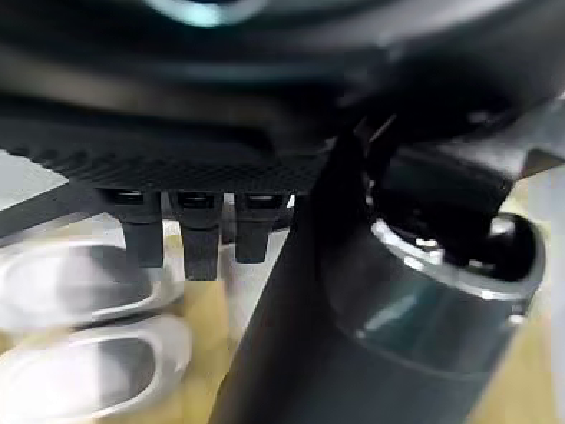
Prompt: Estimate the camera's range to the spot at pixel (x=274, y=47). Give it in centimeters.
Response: Approx. 4.8 cm

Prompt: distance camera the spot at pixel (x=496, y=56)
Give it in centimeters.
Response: Approx. 5.1 cm

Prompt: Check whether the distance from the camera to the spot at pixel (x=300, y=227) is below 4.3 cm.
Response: No

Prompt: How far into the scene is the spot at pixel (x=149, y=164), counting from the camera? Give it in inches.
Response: Approx. 2.8 in

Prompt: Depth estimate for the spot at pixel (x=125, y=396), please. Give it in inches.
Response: Approx. 16.7 in

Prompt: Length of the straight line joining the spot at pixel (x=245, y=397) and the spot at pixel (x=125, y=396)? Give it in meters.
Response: Approx. 0.427 m

